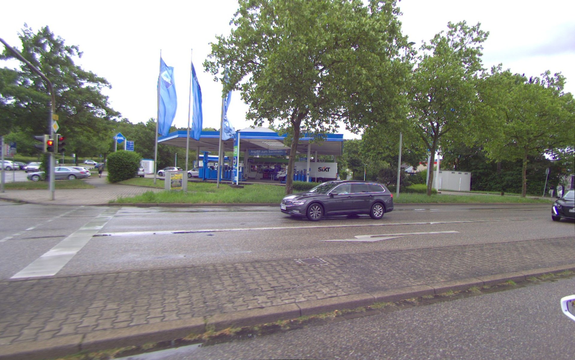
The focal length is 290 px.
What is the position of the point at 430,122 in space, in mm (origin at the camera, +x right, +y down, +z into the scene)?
(10658, -4308, 22319)

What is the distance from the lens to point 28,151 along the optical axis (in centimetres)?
7914

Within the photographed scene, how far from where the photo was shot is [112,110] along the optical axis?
21.9 m

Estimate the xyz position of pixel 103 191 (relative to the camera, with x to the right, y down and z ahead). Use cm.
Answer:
(-1036, 52, 1644)

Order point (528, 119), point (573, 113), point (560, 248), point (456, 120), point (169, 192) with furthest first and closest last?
1. point (528, 119)
2. point (573, 113)
3. point (456, 120)
4. point (169, 192)
5. point (560, 248)

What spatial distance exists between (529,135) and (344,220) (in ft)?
96.4

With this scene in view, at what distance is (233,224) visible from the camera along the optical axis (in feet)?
28.0

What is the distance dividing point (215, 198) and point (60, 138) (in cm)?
761

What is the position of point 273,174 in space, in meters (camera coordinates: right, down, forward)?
(-2.46, -1.14, 43.94)

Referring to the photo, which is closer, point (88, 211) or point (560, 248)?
point (560, 248)

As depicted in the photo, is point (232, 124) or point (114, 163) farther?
point (114, 163)

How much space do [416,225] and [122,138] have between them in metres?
74.0

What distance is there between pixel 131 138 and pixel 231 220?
204 feet

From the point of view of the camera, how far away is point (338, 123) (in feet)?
71.6

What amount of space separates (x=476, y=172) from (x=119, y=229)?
51.0 m

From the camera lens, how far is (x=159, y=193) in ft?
47.8

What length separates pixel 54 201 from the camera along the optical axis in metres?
12.8

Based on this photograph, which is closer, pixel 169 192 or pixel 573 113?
pixel 169 192

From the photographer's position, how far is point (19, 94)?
17.6 meters

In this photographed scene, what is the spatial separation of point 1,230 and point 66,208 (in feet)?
13.7

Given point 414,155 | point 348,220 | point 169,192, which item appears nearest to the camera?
point 348,220

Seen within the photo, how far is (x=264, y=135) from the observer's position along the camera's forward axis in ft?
101

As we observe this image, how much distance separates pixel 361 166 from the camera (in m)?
73.1
